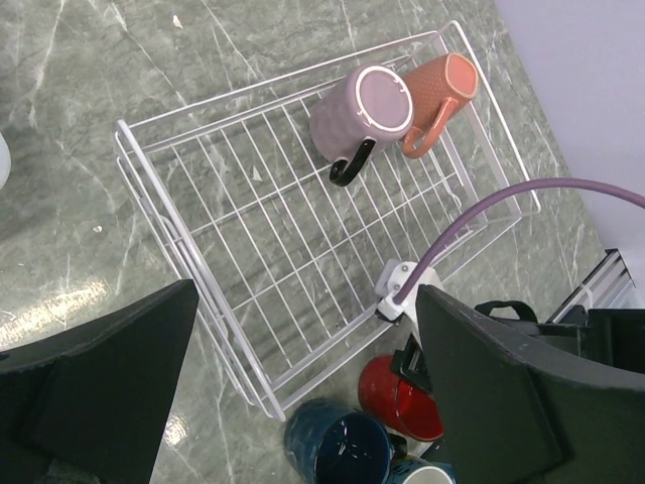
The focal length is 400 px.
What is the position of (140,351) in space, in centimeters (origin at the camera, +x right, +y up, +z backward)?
(-4.8, -2.9, -10.5)

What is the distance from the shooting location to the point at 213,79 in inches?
18.09

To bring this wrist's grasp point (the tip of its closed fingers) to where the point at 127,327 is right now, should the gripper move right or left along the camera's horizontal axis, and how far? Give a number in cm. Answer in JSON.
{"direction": "left", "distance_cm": 4.2}

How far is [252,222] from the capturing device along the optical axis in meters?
0.456

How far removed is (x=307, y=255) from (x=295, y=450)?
21.3 cm

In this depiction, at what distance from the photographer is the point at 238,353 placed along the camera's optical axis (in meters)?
0.429

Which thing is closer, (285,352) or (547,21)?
(285,352)

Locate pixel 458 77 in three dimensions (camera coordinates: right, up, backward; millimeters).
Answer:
(149, 183, -427)

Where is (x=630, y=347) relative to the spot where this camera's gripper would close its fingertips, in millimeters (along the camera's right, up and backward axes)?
(207, -49, -104)

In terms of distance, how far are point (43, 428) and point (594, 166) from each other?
922 mm

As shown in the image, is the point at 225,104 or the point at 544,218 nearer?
the point at 225,104

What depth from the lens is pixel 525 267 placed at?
0.665m

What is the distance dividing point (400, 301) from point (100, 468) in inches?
10.95

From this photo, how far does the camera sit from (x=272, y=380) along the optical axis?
17.34 inches

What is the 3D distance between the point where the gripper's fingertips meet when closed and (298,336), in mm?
325

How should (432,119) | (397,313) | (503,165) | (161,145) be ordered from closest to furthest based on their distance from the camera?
(397,313) < (161,145) < (432,119) < (503,165)

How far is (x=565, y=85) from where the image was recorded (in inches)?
28.83

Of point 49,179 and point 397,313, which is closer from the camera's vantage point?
point 397,313

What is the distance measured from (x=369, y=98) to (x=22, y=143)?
0.332 m

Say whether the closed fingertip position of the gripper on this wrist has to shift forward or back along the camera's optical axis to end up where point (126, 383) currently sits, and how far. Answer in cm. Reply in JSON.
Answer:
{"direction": "back", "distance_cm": 5.1}

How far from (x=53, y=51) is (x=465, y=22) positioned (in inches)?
24.84

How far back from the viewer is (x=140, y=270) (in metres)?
0.395

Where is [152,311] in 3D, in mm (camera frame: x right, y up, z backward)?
(-48, -19, -112)

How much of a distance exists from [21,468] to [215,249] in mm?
371

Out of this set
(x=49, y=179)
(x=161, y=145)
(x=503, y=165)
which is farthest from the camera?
(x=503, y=165)

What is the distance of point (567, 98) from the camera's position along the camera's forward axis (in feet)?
2.424

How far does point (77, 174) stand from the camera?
0.381m
